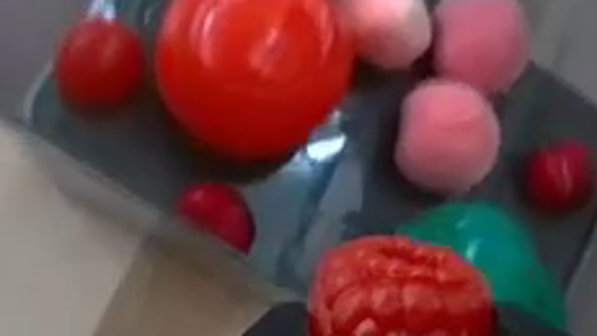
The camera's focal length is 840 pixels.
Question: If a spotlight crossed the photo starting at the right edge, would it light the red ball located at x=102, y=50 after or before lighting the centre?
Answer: after

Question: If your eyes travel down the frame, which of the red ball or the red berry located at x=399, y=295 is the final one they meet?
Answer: the red berry

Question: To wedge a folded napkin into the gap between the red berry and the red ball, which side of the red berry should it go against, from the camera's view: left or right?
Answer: left

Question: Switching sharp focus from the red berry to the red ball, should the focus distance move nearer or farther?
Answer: farther

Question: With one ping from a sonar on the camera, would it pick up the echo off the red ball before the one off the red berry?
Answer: no

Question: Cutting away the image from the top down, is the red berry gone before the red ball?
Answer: no

